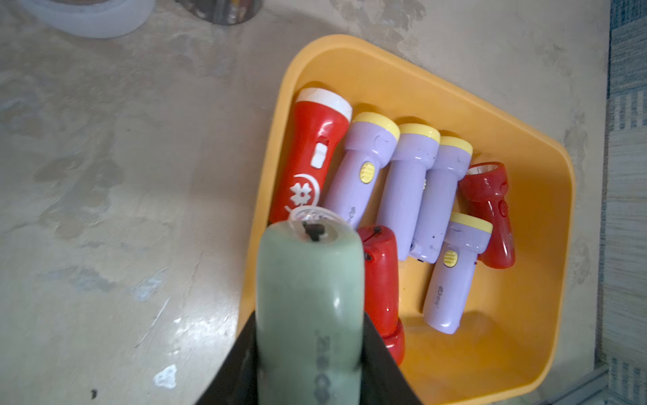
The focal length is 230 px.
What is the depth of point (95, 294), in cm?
16.0
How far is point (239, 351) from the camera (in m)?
0.070
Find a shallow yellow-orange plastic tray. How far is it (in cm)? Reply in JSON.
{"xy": [488, 363], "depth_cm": 27.1}
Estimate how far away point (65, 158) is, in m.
0.153
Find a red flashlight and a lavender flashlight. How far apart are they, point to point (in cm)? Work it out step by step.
Red flashlight: at (484, 184), depth ≈ 26.6 cm
Lavender flashlight: at (468, 230), depth ≈ 25.1 cm
Gap in the image plane ≈ 5.6 cm
Depth gap = 26.6 - 25.1 = 1.5 cm
Straight-line distance = sqrt(gap in the image plane^2 + depth gap^2) = sqrt(5.6^2 + 1.5^2) = 5.8 cm
